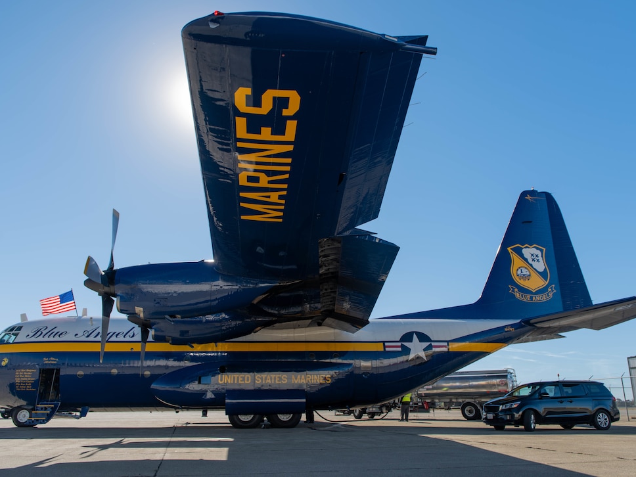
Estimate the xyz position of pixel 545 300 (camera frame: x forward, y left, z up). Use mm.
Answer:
(16883, -7838, -2137)

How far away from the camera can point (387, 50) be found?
556cm

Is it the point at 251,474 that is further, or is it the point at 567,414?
the point at 567,414

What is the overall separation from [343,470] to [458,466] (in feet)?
5.53

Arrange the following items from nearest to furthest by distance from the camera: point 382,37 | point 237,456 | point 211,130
point 382,37 < point 211,130 < point 237,456

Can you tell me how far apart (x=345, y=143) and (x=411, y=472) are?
448cm

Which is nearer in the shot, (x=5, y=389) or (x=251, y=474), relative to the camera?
(x=251, y=474)

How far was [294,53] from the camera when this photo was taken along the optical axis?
5.56 m

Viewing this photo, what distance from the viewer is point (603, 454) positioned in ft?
26.9

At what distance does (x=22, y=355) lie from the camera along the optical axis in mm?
15172

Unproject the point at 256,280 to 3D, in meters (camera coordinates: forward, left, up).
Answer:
(10.16, 1.28, -0.87)

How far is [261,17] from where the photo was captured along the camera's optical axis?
534 centimetres

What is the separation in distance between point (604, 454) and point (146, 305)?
887cm

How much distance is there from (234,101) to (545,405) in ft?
41.3

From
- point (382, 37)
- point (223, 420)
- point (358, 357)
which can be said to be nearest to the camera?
point (382, 37)

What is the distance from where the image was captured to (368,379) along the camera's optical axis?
589 inches

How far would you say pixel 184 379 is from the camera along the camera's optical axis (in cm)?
1421

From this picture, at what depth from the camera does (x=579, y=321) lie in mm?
14366

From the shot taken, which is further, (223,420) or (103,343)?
(223,420)

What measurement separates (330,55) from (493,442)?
28.8 ft

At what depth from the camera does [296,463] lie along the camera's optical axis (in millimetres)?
7276

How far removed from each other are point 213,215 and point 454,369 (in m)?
10.7

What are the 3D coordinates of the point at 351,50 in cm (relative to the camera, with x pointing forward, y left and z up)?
(558, -38, 215)
